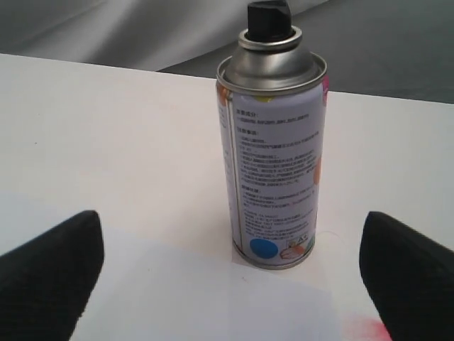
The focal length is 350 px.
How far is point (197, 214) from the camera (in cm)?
28.6
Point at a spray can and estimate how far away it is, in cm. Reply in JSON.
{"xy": [272, 85], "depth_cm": 16.8}
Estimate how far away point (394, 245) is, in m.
0.099
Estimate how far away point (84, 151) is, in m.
0.375
